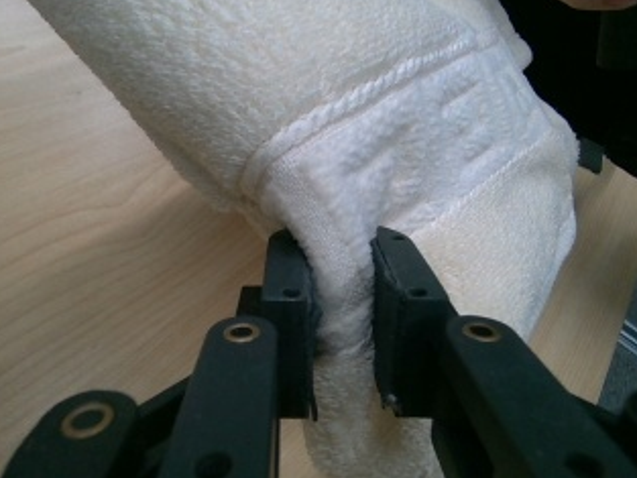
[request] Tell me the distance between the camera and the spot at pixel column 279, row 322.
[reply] 76 millimetres
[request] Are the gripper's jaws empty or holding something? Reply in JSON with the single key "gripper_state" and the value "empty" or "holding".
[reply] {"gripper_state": "holding"}
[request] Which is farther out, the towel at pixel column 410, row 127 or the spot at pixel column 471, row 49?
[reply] The spot at pixel column 471, row 49
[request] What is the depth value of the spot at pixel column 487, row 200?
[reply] 136 millimetres
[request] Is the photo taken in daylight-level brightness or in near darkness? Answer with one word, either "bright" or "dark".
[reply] Bright
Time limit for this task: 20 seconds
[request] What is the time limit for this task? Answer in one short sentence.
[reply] The time limit for this task is 20 seconds.
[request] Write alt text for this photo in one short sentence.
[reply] A black gripper pinches a white towel above a light wooden table.
